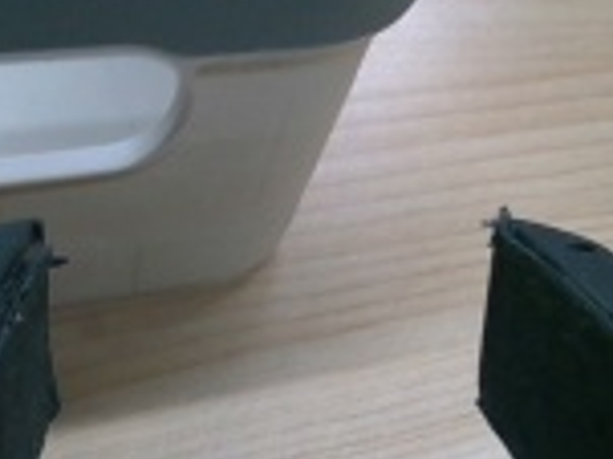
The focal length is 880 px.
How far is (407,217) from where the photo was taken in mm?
239

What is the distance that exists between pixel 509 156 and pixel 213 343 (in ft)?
0.38

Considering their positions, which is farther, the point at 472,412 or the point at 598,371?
the point at 472,412

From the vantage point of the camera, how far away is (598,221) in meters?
0.26

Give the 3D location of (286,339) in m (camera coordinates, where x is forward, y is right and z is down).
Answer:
(0.202, -0.005, 0.025)

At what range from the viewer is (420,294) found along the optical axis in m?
0.22

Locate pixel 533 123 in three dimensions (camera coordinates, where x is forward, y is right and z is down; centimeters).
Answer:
(28.0, 6.8, -3.2)

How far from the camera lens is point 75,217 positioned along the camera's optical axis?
16.5 cm

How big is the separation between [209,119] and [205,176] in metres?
0.02

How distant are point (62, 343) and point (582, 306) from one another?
0.421 ft

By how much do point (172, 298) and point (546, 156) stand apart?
127 millimetres

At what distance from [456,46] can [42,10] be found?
0.658 feet

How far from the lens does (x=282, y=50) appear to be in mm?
146

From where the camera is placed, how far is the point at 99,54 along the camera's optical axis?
13.1cm

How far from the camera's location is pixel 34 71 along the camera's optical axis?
0.25 meters

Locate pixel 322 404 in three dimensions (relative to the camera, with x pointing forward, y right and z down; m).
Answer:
(0.193, 0.003, 0.038)

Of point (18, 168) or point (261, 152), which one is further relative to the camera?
point (261, 152)

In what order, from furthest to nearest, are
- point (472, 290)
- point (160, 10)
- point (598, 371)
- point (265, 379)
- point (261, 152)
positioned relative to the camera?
point (472, 290), point (265, 379), point (261, 152), point (160, 10), point (598, 371)

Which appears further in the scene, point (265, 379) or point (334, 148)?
point (334, 148)

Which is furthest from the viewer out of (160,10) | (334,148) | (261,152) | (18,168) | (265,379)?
(334,148)

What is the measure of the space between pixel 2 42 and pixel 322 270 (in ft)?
0.38

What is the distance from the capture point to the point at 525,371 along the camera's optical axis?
0.317 ft

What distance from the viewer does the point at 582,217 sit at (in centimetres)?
25.6
